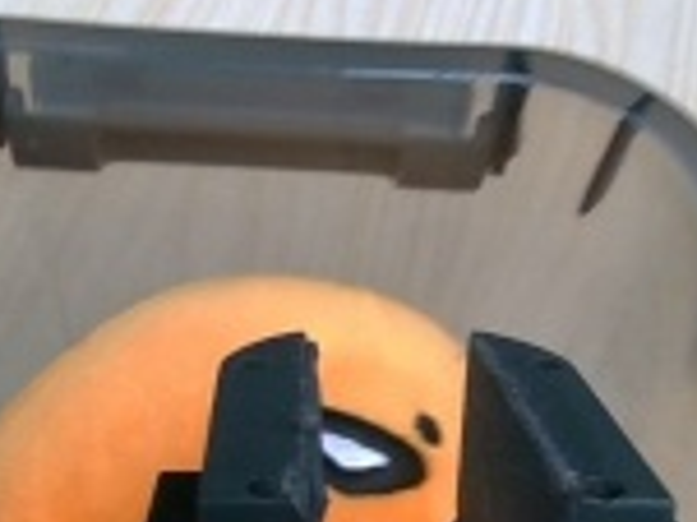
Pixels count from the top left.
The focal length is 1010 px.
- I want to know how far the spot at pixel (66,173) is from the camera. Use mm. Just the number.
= 195
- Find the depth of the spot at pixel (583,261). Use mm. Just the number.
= 195
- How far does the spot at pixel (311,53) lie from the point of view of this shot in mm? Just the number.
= 184
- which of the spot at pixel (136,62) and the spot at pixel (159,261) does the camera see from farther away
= spot at pixel (159,261)
